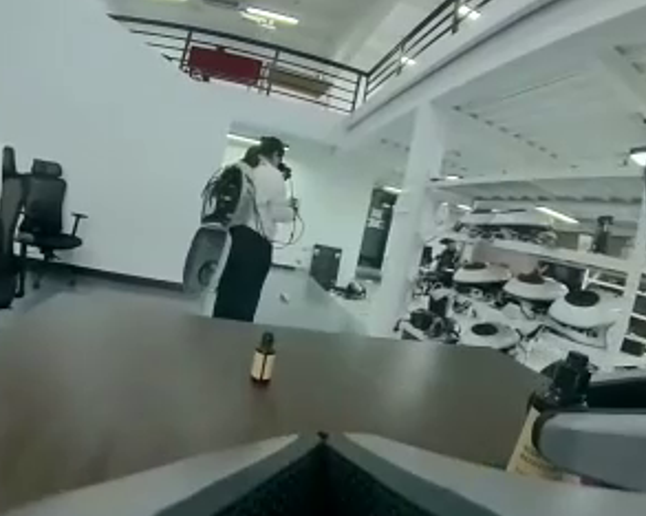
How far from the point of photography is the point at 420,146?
2.992 metres

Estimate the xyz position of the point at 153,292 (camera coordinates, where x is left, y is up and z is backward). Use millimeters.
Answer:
(1782, -347, -3262)

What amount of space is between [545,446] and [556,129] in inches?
164.73

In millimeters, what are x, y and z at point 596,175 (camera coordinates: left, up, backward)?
(-1334, 421, -1351)

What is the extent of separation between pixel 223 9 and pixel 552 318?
897.5 cm

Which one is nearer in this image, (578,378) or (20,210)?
(578,378)

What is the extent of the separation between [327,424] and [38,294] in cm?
315.9

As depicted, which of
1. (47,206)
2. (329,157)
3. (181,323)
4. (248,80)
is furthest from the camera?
(329,157)

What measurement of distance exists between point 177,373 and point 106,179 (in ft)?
11.578

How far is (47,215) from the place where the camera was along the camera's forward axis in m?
2.800

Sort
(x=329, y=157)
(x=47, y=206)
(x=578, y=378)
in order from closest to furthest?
(x=578, y=378)
(x=47, y=206)
(x=329, y=157)

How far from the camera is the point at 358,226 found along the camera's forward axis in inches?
257.44

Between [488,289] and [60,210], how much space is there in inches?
156.36

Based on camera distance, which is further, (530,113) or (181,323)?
(530,113)

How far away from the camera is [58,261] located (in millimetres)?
3043

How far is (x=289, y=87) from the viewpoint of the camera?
5266mm

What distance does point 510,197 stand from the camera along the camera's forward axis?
258.1 cm

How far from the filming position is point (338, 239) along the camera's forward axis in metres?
6.482

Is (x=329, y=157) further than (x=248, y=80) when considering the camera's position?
Yes

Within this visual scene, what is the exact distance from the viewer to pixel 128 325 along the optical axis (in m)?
0.562

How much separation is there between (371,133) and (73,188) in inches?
145.12

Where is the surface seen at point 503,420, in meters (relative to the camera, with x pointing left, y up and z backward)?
(-0.305, -0.270, -0.482)

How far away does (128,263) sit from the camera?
3.332m
